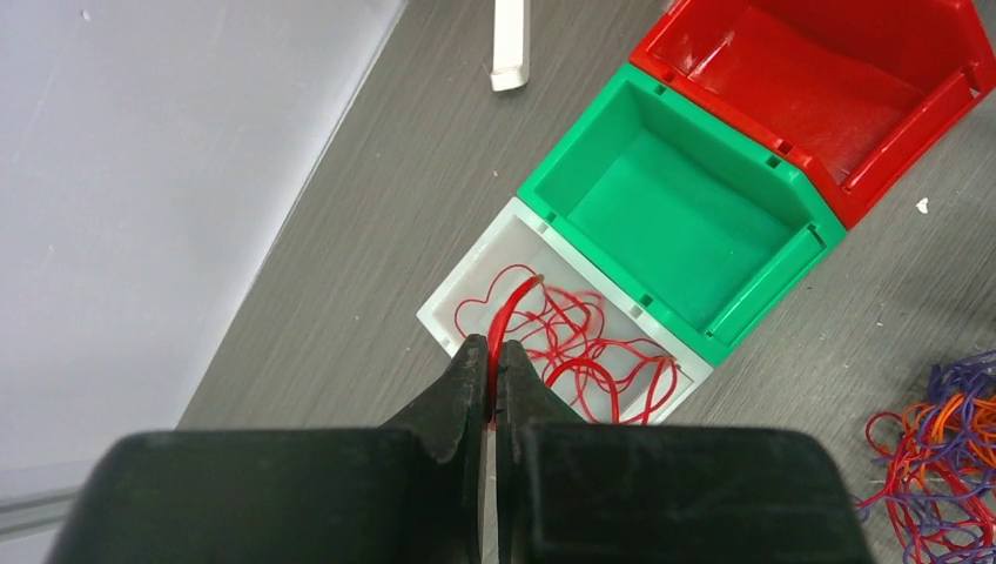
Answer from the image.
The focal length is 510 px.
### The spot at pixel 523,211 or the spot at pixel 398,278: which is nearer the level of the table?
The spot at pixel 398,278

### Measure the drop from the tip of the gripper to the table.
Approx. 274 mm

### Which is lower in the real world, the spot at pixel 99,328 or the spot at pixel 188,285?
The spot at pixel 188,285

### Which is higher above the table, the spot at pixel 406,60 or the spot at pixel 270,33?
The spot at pixel 270,33

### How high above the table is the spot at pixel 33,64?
Approx. 246 mm

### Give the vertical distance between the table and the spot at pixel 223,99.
Approx. 114 mm

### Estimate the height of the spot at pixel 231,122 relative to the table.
Approx. 98 mm

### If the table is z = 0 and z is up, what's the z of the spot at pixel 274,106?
Approx. 65 mm

